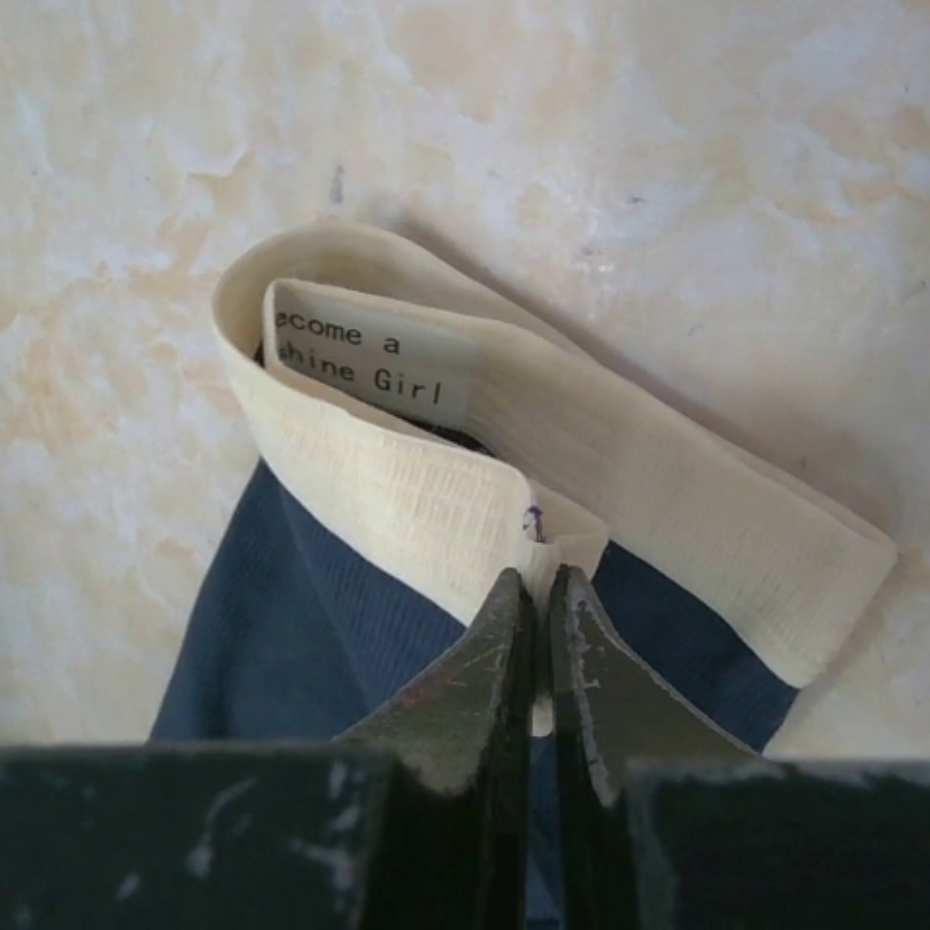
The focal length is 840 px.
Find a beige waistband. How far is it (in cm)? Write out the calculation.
Position in the image: (390, 334)
Edge pixels: (214, 294), (820, 667)
Span in the image = √((820 - 214)² + (667 - 294)²) = 712 px
Actual span ≈ 15.1 cm
Depth = focal length × actual span / span in the image = 840 × 15.1 / 712 = 17.8 cm
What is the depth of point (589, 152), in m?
0.172
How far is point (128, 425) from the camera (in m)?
0.282
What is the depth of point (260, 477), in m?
0.238
